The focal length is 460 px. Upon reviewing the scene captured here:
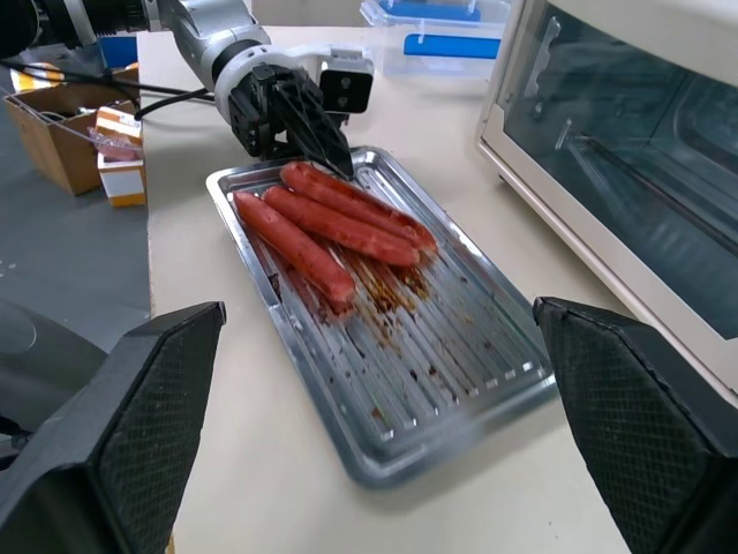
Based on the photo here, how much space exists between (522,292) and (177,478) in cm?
27.4

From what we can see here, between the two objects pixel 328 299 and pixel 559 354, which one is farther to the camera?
pixel 328 299

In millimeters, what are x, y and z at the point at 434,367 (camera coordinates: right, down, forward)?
(39, 50, 249)

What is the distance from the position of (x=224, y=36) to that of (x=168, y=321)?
31.9 centimetres

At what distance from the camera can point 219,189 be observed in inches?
12.66

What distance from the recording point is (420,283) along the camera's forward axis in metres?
0.29

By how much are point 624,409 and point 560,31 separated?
321 mm

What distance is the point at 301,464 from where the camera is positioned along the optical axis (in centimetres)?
20.6

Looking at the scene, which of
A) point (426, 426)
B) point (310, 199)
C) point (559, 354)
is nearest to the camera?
point (559, 354)

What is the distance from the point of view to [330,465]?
0.677 ft

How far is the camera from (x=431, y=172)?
1.342ft

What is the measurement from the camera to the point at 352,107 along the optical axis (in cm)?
37.0

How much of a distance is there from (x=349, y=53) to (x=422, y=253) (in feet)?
0.55

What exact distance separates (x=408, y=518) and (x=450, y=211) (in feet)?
0.79

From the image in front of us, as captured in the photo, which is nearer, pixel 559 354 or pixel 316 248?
pixel 559 354

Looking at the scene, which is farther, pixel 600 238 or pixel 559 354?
pixel 600 238

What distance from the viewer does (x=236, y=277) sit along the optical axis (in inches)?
11.56

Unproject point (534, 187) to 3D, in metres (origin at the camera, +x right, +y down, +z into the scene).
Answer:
(0.124, -0.065, 0.330)

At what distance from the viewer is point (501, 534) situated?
0.629 feet

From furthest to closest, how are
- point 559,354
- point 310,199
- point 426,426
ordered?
point 310,199
point 426,426
point 559,354

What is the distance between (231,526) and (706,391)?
0.18 metres

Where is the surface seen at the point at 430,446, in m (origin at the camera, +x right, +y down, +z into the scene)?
(0.032, 0.081, 0.216)

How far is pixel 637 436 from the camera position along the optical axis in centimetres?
6.7
